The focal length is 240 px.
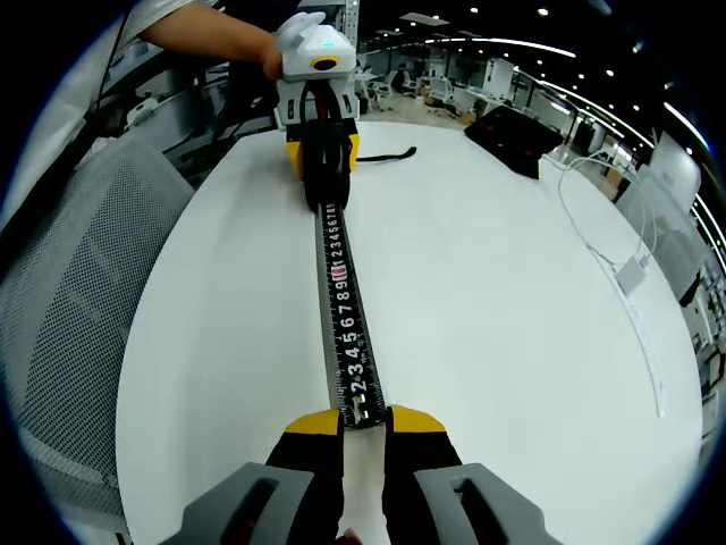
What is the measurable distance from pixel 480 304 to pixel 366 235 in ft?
0.379

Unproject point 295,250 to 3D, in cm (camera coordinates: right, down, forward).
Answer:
(-6.1, -3.4, 20.0)

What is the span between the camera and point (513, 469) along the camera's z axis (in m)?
0.101

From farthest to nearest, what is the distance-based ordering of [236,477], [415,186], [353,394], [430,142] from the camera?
[430,142] > [415,186] > [353,394] > [236,477]

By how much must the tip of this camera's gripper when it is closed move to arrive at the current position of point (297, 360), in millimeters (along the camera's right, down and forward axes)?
(-47, -17, 18)

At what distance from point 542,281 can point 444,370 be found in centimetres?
15.3

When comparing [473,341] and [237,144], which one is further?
[237,144]

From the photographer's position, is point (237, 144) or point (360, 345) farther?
point (237, 144)

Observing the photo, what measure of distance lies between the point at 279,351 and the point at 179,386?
0.083 m

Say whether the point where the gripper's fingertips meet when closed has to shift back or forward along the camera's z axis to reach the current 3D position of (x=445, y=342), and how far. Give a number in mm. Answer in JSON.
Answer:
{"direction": "forward", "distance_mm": 31}

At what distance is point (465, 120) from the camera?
3.079m

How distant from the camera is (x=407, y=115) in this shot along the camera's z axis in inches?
114.18

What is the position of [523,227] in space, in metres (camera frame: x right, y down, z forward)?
(0.198, -0.077, 0.249)

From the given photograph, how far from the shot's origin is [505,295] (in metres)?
0.183

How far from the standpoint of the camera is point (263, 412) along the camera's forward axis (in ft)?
0.397

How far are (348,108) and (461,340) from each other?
0.283 meters

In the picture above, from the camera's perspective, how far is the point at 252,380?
0.433 ft

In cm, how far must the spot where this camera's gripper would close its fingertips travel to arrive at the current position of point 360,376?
1.6

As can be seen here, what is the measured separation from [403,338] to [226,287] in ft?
0.471

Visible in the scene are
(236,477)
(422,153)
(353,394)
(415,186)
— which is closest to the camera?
(236,477)

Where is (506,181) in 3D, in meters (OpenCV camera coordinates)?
(0.238, -0.184, 0.328)

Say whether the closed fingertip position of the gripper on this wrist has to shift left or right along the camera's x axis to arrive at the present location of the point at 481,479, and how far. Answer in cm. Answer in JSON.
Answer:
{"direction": "right", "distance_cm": 2.7}

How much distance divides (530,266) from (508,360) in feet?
0.386

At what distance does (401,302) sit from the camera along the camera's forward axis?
17.4 cm

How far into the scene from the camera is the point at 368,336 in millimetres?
146

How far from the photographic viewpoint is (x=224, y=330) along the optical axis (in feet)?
0.492

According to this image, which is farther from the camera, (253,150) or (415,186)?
(253,150)
